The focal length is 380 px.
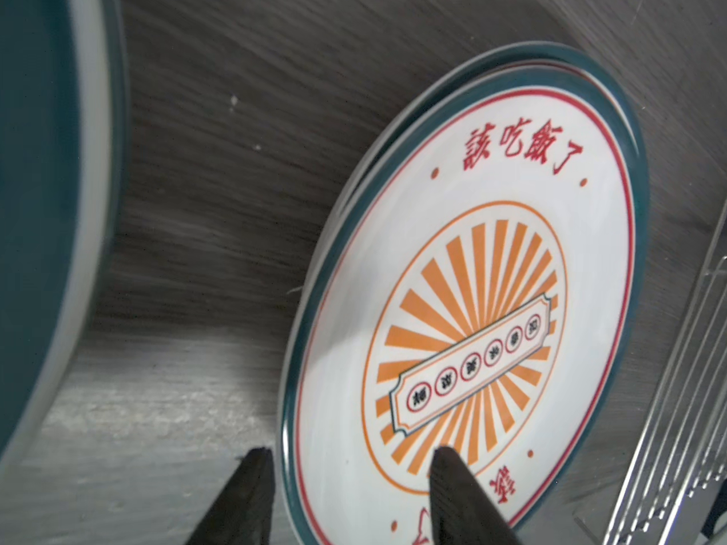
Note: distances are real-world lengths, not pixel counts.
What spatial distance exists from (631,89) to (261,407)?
21.9 centimetres

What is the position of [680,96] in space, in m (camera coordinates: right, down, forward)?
(0.176, -0.092, 0.216)

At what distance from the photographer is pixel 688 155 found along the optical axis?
241 mm

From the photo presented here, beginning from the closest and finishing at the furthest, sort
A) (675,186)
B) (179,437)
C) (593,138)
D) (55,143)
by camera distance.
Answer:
(55,143), (179,437), (593,138), (675,186)

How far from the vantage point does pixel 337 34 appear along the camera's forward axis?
10.9 centimetres

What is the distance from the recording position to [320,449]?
0.11 metres

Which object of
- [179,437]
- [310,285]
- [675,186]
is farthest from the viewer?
[675,186]

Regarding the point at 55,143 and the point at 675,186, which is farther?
the point at 675,186

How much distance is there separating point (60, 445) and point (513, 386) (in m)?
0.16

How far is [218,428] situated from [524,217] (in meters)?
0.13

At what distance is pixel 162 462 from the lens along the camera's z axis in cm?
12.0

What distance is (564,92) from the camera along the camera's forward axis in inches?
4.99

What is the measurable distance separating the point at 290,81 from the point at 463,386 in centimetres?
12.0

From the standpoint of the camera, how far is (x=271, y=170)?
4.35 inches

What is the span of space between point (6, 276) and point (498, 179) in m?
0.13

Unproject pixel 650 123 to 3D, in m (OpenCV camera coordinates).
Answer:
(0.153, -0.075, 0.209)

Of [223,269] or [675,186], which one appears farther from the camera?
[675,186]

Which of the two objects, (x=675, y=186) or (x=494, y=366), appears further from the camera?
(x=675, y=186)

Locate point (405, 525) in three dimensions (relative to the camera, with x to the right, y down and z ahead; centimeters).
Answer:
(1.5, 8.4, 14.2)

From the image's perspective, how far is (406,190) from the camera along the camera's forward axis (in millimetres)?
108

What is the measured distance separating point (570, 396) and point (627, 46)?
0.16m

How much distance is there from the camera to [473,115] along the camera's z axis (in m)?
0.11

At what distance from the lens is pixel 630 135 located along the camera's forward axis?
15.6cm
